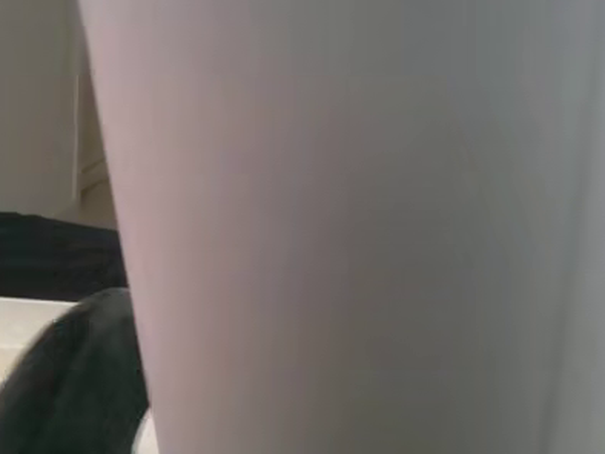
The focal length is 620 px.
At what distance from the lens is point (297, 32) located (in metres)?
0.050

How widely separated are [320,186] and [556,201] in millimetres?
21

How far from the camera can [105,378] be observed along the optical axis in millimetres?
71

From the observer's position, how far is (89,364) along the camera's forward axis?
0.071m

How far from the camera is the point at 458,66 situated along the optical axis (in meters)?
0.051

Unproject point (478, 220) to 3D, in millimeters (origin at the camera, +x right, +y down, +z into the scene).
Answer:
(15, -1, 55)

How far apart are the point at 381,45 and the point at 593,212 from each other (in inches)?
1.12

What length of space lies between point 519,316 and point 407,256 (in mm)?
13

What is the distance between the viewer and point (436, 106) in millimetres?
51

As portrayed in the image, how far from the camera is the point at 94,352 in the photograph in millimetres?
73

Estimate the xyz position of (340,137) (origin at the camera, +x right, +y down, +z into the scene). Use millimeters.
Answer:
(3, -7, 52)

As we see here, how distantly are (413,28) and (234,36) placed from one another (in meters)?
0.014

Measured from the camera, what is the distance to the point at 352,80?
0.166 ft

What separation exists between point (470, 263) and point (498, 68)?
17mm

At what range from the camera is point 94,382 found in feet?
0.228

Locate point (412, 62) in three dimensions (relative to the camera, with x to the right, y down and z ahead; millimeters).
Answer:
(9, -13, 50)

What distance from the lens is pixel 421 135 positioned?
2.05 inches
